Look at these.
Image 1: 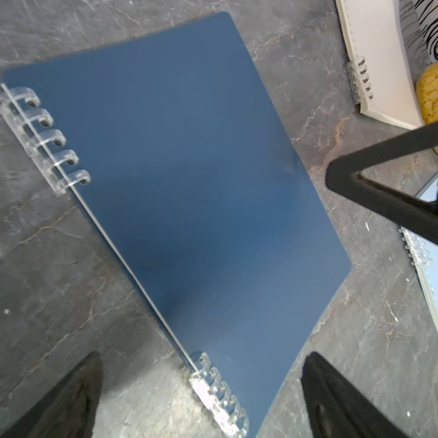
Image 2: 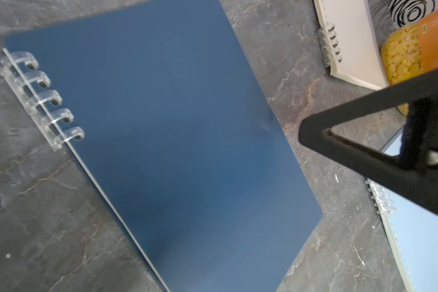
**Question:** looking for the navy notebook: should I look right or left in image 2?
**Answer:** left

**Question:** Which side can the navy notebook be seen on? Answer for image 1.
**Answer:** left

